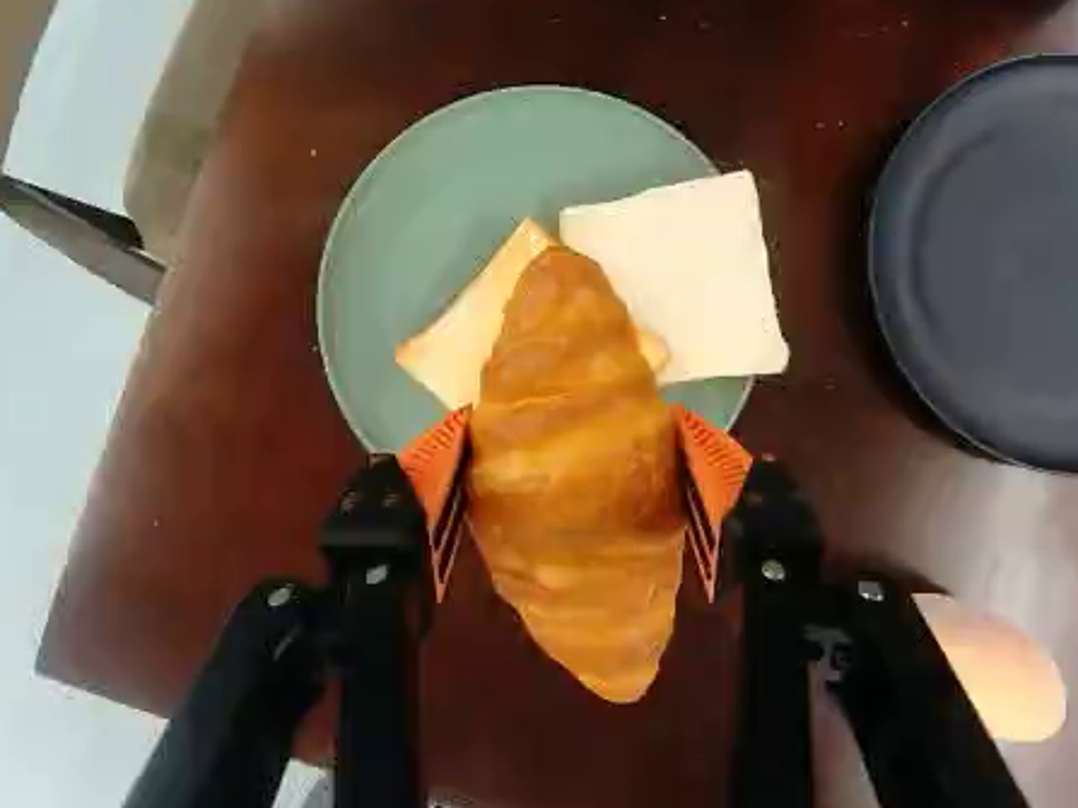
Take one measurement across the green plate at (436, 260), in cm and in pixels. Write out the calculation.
Physical size ≈ 23.1 cm
Endpoints: (324, 360), (618, 99)
Size in the image = √((618 − 324)² + (360 − 99)²) = 393 px
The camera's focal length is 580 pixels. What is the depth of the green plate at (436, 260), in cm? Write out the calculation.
Distance = focal length × physical size ÷ size in the image = 580 × 23.1 ÷ 393 = 34.1 cm
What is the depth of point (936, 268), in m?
0.35
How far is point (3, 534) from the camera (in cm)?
104.1
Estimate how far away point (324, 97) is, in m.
0.36
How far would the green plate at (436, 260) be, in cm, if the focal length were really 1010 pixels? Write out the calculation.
Distance = focal length × physical size ÷ size in the image = 1010 × 23.1 ÷ 393 = 59.4 cm
